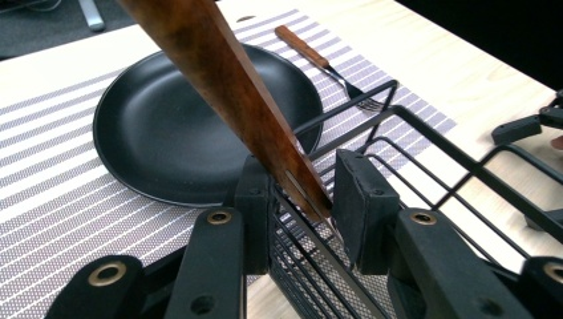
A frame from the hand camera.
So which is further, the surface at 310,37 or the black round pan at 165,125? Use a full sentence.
In this photo, of the surface at 310,37 and the black round pan at 165,125, the more distant one is the surface at 310,37.
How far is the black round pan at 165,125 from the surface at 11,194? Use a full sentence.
From the black round pan at 165,125 to the surface at 11,194 it is 5.3 inches.
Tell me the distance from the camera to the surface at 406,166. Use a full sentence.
Measured from the camera, the surface at 406,166 is 11.1 inches away.
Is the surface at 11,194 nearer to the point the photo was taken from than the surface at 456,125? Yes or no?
Yes.
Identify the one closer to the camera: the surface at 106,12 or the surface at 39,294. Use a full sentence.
Of the surface at 39,294 and the surface at 106,12, the one nearer the lens is the surface at 39,294.
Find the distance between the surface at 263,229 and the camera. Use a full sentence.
The distance between the lens and the surface at 263,229 is 3.0 inches.
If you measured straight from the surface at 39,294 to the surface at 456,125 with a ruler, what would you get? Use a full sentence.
The 3D distance between the surface at 39,294 and the surface at 456,125 comes to 15.9 inches.
